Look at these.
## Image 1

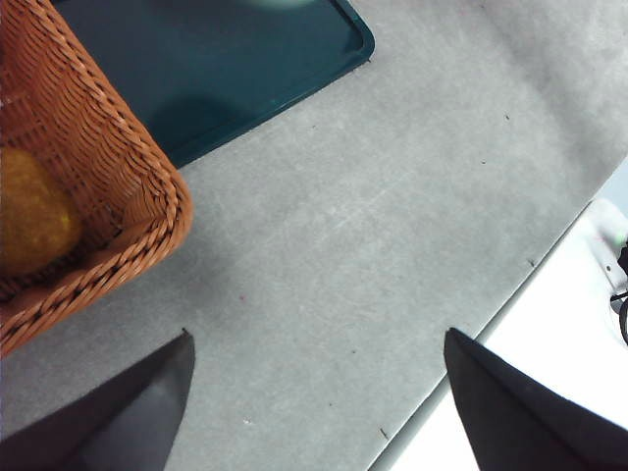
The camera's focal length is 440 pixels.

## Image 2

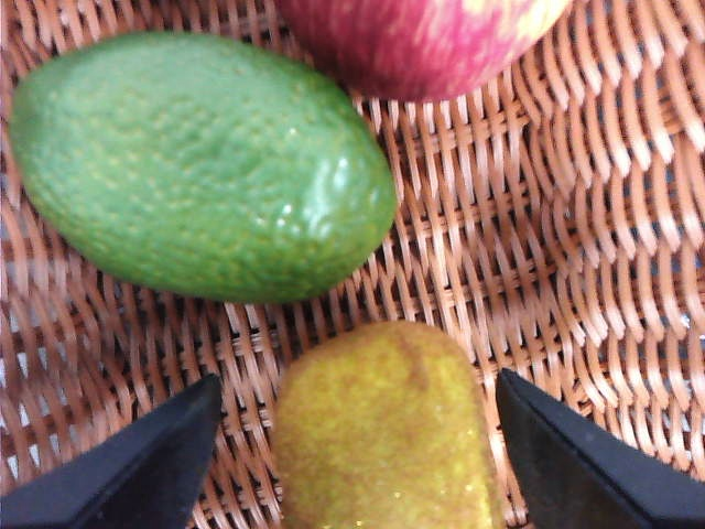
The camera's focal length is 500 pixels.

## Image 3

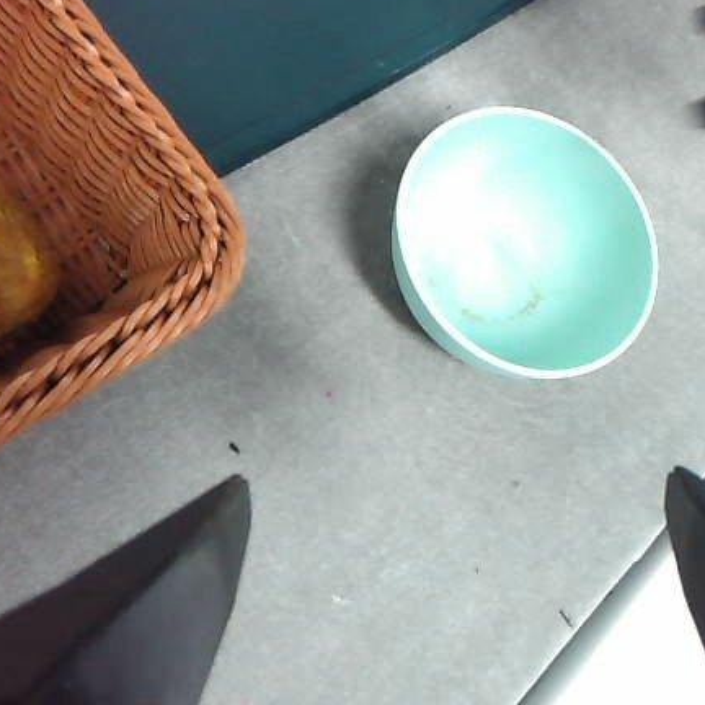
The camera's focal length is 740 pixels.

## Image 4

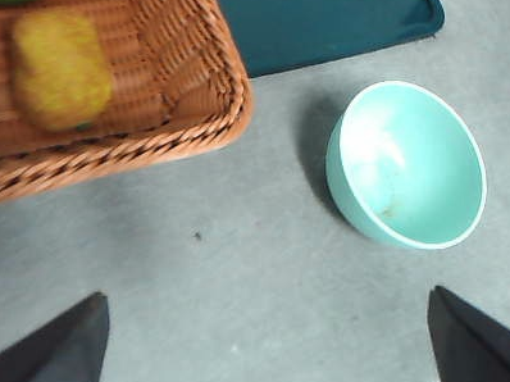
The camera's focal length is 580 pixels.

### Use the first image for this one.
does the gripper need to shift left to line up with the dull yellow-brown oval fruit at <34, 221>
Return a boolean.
true

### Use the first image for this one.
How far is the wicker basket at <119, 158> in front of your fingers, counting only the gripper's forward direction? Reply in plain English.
163 mm from the fingertips.

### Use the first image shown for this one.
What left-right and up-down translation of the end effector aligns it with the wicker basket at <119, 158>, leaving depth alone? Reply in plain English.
122 mm to the left and 21 mm up in the gripper's own frame.

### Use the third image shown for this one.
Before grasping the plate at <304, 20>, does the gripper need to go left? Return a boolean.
true

